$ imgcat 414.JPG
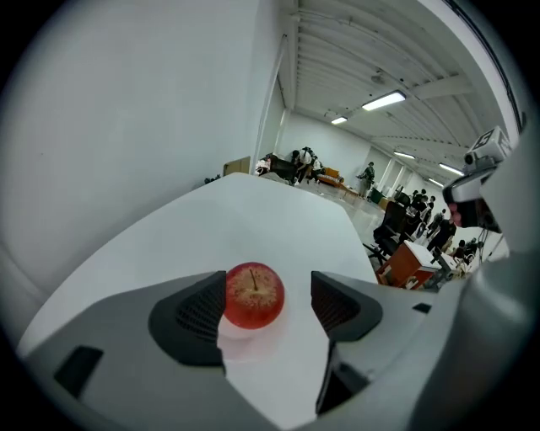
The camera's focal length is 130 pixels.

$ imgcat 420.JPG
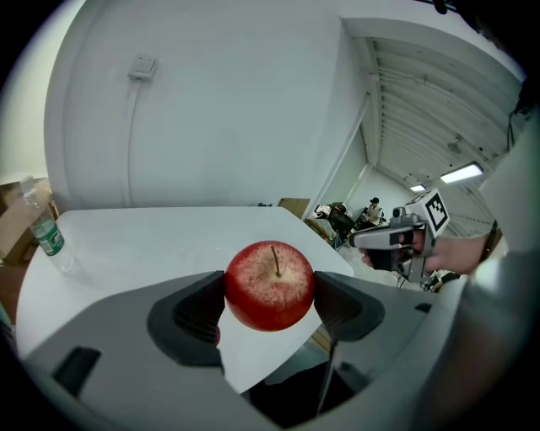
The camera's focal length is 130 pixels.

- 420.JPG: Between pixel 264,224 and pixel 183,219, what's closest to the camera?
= pixel 183,219
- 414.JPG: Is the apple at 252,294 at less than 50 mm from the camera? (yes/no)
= no
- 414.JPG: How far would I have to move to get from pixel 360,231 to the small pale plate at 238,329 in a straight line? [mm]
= 3258
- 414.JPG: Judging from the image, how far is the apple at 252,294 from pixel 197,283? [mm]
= 72
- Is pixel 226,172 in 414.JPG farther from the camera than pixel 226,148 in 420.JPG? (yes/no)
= yes
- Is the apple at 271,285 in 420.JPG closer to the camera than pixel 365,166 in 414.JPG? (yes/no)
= yes
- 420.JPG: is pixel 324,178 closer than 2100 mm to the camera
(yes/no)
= yes
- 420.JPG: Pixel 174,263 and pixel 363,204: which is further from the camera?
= pixel 363,204
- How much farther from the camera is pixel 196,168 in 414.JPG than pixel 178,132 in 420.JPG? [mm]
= 181
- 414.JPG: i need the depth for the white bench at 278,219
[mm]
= 373
